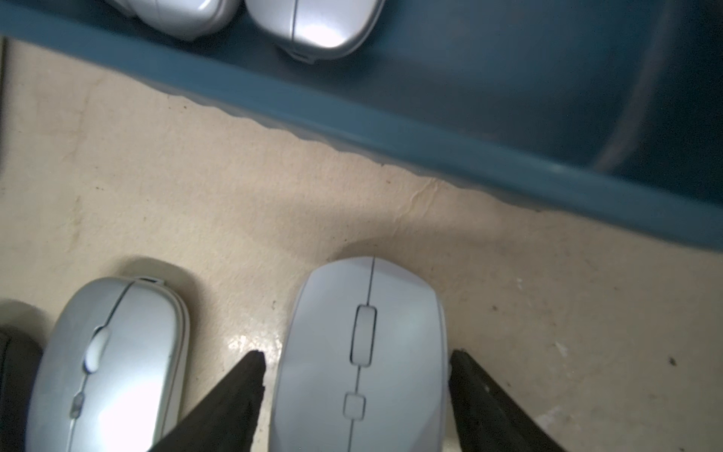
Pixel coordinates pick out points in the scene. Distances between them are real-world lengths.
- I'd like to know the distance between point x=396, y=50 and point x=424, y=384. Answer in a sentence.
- Measured in 3D, the distance from point x=396, y=50 to point x=424, y=384 is 0.118 m.
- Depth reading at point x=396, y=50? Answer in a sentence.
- The estimated depth of point x=396, y=50 from the camera is 0.106 m.
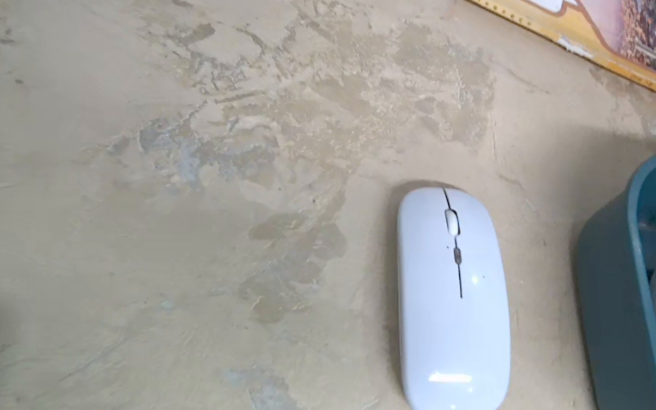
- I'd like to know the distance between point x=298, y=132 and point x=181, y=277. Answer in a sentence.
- Measured in 3D, the distance from point x=298, y=132 to point x=181, y=277 is 0.090 m.
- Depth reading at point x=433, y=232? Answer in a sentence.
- The estimated depth of point x=433, y=232 from the camera is 0.236 m.
